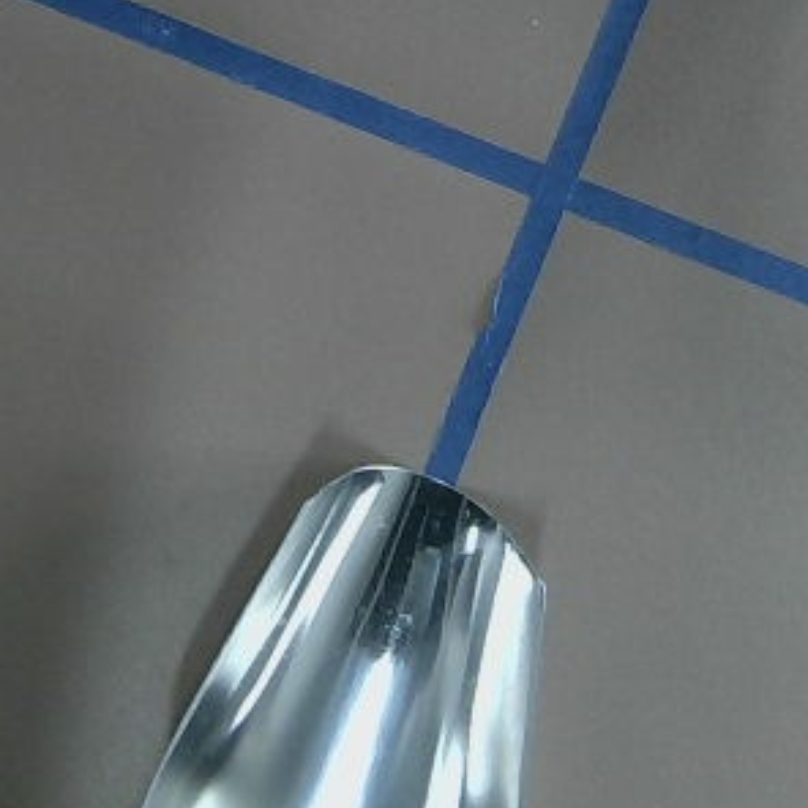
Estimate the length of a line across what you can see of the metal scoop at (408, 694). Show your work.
True size ≈ 8.9 cm
Opposite edges: (211, 670), (531, 709)
Size in the image = √((531 − 211)² + (709 − 670)²) = 322 px
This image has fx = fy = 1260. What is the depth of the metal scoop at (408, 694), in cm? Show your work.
Depth = focal length × true size ÷ size in the image = 1260 × 8.9 ÷ 322 = 34.8 cm
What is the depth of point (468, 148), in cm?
35.7
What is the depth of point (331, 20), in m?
0.355
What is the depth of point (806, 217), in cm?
36.0
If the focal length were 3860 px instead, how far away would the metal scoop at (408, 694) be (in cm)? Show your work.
Depth = focal length × true size ÷ size in the image = 3860 × 8.9 ÷ 322 = 106.7 cm
